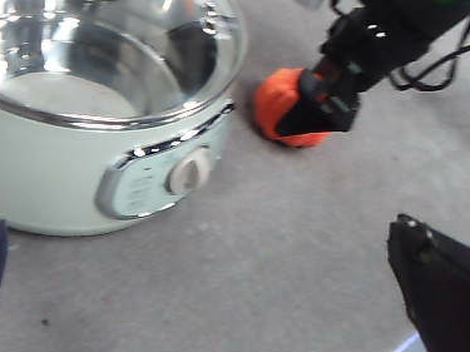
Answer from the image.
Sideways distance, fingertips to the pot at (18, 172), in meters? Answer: Around 0.116 meters to the left.
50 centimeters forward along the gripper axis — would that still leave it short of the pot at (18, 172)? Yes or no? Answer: No.
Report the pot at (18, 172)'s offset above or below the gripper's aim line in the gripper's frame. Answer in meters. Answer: Go 0.085 meters down.
